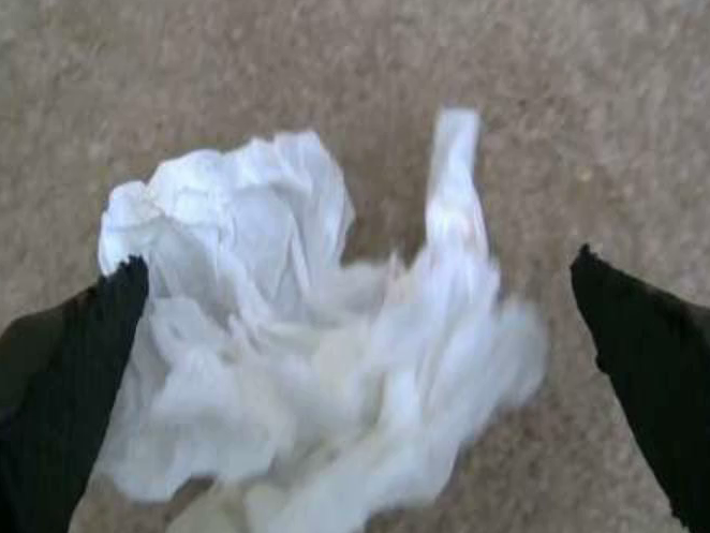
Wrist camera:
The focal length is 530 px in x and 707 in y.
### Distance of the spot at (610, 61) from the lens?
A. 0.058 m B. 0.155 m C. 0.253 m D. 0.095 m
B

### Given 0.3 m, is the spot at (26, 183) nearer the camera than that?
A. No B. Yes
B

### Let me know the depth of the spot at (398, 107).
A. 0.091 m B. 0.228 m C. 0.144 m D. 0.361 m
C

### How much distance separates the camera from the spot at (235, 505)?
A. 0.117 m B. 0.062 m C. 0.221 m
A

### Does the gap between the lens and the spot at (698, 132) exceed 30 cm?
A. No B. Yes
A

